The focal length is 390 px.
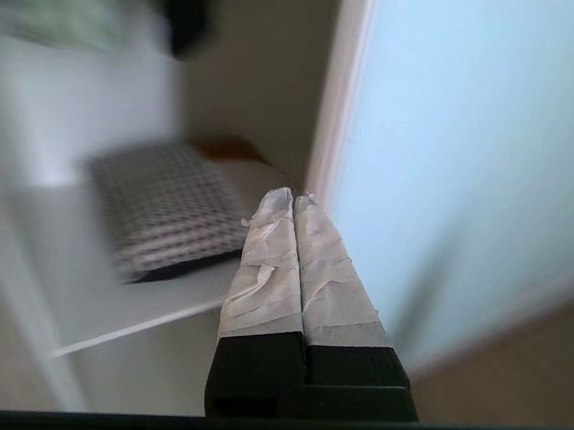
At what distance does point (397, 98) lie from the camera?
540mm

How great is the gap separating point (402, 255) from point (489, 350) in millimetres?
952

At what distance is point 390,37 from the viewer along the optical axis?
18.98 inches

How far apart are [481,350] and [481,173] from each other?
3.092ft

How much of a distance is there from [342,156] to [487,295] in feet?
2.462

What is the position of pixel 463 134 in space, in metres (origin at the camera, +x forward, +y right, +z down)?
(0.645, 0.280, -0.130)

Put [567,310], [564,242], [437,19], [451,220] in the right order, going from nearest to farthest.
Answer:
[437,19]
[451,220]
[564,242]
[567,310]

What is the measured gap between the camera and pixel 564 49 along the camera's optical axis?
2.122 ft

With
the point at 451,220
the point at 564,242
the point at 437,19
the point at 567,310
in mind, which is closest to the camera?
the point at 437,19

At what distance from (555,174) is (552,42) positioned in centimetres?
34.2

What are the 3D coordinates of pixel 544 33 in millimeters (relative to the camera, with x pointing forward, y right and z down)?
(608, 380, -269)

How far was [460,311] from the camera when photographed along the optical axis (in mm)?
1041

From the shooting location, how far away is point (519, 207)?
86.6 cm

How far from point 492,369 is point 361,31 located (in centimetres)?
135.4

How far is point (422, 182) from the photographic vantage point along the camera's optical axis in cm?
66.0

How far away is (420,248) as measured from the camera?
2.500 ft

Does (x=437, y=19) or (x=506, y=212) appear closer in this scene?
(x=437, y=19)

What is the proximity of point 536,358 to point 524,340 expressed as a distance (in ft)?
0.215

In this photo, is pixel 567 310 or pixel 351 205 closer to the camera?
pixel 351 205

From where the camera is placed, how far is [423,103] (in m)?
0.567

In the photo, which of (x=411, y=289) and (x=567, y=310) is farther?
(x=567, y=310)

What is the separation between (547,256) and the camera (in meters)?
1.124

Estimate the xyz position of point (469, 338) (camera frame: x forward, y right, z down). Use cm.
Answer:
(122.8, 55.6, 38.2)
